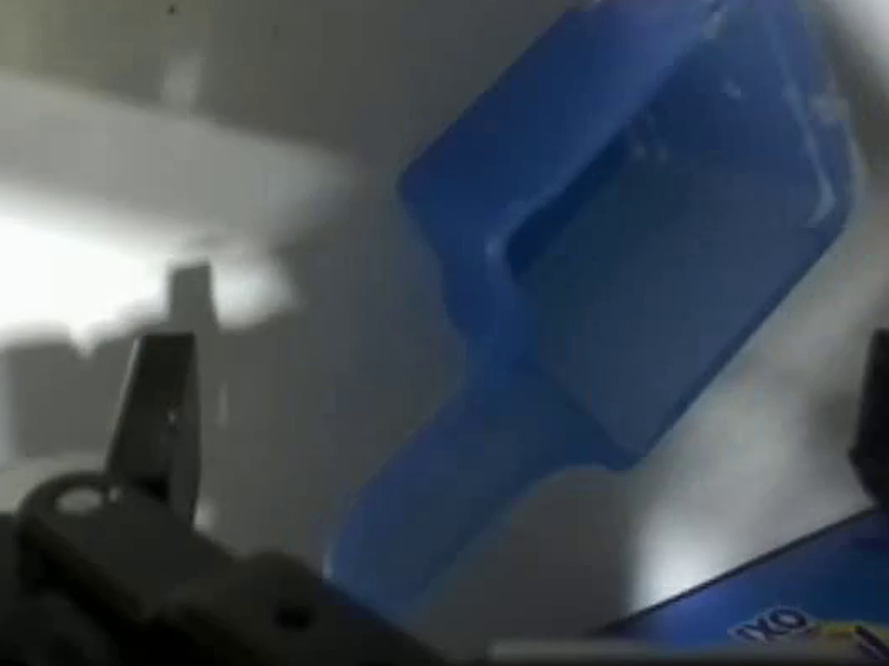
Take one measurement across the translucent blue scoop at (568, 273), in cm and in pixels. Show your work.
Actual size ≈ 6.8 cm
Opposite edges: (435, 140), (694, 399)
Size in pixels = √((694 - 435)² + (399 - 140)²) = 366 px
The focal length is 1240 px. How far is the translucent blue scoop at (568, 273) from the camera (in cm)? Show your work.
Depth = focal length × actual size / size in pixels = 1240 × 6.8 / 366 = 23.0 cm
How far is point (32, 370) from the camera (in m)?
0.20
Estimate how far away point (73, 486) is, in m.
0.12
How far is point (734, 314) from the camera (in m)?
0.23
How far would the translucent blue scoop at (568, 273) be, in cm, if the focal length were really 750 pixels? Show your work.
Depth = focal length × actual size / size in pixels = 750 × 6.8 / 366 = 13.9 cm
